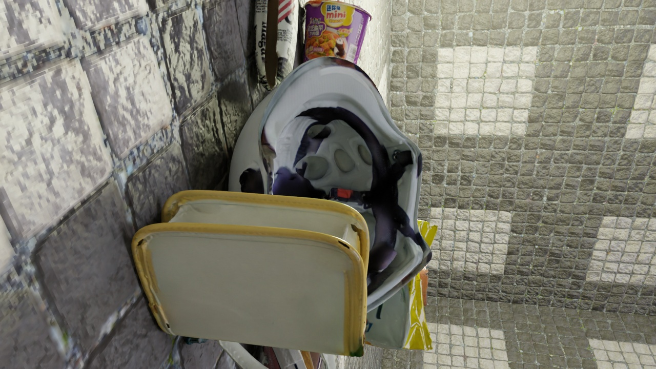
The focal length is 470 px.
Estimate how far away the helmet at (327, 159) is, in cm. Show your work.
Edges: (255, 109), (429, 262)
True size ≈ 25.2 cm
Apparent size = sqrt((429 - 255)^2 + (262 - 109)^2) = 232 px
Depth = focal length * true size / apparent size = 470 * 25.2 / 232 = 51.1 cm
